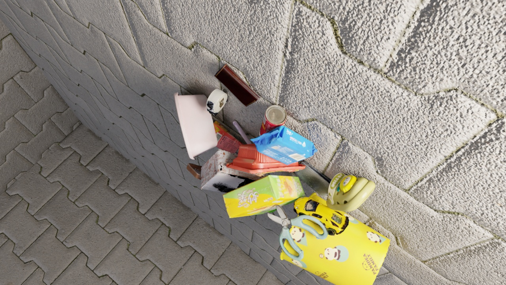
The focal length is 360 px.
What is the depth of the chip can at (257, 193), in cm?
136.2
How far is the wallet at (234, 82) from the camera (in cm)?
94.1
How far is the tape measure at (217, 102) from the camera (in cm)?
102.5
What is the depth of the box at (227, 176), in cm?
118.0
